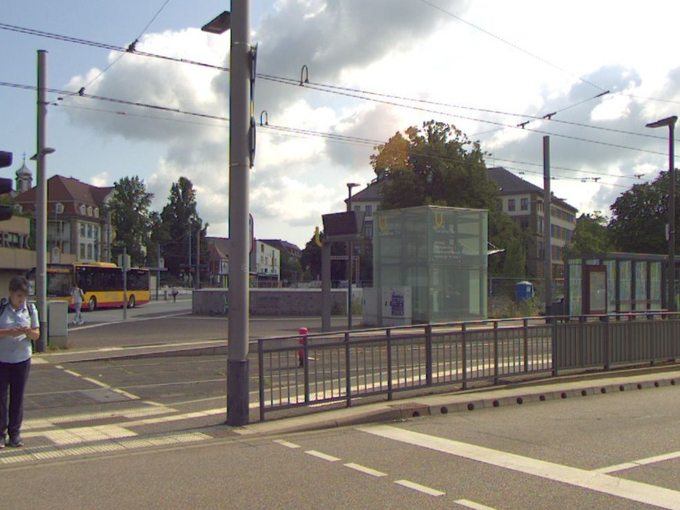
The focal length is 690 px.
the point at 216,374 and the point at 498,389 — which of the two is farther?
the point at 216,374

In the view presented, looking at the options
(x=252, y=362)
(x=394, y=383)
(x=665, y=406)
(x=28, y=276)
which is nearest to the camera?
(x=665, y=406)

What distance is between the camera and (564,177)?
2914 cm

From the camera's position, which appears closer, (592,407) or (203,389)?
(592,407)

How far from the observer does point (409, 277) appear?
2693 cm

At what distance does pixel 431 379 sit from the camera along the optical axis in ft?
36.2

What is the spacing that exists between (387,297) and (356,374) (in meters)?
13.6

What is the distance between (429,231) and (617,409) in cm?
1719

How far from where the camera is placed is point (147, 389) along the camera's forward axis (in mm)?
10850

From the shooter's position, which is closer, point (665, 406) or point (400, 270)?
point (665, 406)

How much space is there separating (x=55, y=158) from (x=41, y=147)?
170 mm

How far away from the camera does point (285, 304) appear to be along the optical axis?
36.5 m

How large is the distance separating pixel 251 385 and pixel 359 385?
2071 millimetres

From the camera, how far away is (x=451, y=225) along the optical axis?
1014 inches

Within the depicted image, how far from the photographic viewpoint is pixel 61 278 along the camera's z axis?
7027 mm

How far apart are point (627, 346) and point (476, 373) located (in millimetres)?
4050

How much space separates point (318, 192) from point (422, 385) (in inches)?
129

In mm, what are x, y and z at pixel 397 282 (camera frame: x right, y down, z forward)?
(2110, 1037, 26466)

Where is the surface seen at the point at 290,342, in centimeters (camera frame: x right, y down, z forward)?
(-135, 228, 1852)

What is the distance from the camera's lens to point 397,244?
1082 inches

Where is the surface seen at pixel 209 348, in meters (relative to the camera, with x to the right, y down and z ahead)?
(-3.30, 2.26, 17.10)

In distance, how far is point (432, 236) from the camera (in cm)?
2619

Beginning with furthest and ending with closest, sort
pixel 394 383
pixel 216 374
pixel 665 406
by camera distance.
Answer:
1. pixel 216 374
2. pixel 394 383
3. pixel 665 406
